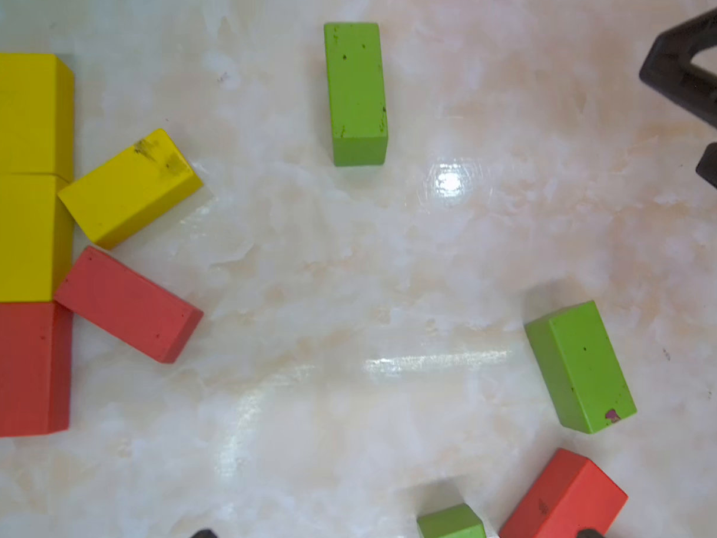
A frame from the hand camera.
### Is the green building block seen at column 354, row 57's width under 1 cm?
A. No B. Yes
A.

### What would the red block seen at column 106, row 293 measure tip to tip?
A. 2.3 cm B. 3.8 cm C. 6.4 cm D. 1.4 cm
C.

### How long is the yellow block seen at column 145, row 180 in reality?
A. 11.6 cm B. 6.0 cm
B.

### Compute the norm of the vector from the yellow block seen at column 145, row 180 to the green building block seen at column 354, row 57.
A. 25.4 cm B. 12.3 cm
B.

